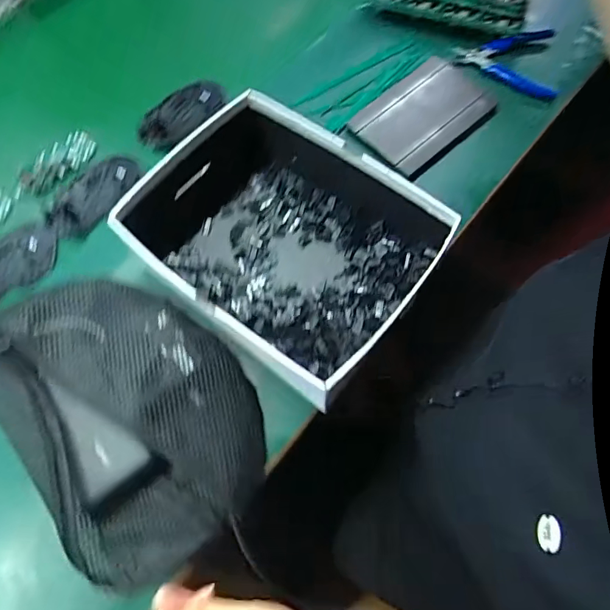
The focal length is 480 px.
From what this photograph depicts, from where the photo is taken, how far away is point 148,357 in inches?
16.24

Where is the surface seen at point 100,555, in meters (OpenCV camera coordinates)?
(-0.154, 0.189, 0.359)

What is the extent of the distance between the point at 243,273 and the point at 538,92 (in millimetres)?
415

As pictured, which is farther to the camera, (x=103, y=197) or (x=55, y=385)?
(x=103, y=197)

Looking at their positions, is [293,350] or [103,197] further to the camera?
[103,197]

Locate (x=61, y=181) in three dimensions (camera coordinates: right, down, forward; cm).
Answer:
(-27.5, -13.9, 53.8)

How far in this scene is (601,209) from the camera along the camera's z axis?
0.741 metres

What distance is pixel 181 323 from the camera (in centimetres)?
43.5

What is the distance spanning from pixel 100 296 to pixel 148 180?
0.375ft

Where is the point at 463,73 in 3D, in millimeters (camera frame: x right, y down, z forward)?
(194, -283, 583)

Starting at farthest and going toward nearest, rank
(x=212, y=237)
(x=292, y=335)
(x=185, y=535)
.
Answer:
(x=212, y=237)
(x=292, y=335)
(x=185, y=535)

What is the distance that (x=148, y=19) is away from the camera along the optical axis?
1.040 meters

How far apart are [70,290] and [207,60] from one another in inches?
38.24

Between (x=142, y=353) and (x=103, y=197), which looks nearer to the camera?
(x=142, y=353)

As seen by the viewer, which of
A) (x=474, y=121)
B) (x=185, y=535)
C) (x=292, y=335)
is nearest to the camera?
(x=185, y=535)

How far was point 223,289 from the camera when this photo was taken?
465 mm

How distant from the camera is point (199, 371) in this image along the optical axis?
416mm

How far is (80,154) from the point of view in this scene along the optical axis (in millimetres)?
556

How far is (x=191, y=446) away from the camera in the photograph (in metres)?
0.403

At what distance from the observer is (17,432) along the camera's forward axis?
38.4 cm

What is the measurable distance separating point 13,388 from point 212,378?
0.162m

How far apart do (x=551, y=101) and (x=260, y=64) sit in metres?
0.843

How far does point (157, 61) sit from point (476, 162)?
0.982 metres
